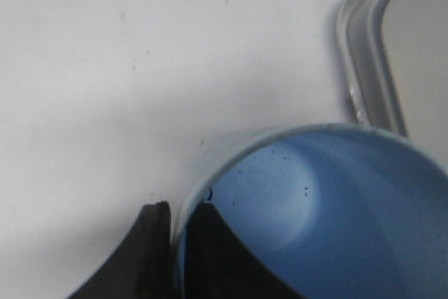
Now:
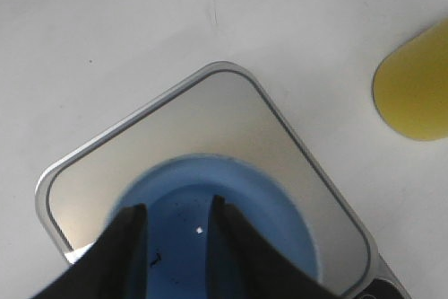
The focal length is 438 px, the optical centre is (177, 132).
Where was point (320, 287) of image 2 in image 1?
on the gripper
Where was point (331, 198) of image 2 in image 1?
out of view
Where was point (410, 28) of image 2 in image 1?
out of view
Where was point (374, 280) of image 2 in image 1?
out of view
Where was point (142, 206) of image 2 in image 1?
on the gripper
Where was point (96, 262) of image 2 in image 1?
on the gripper
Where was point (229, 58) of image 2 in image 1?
out of view
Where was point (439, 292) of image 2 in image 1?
out of view
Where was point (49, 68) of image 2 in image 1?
out of view
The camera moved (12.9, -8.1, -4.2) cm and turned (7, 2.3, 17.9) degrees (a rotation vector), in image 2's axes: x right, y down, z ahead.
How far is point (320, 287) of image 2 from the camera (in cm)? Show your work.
Same point in image 1: it moves with the camera, so can't triangulate
Depth by eye ≈ 7.6 cm
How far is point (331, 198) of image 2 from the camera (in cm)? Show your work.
Same point in image 1: out of view, so can't triangulate
Depth by eye ≈ 24.1 cm
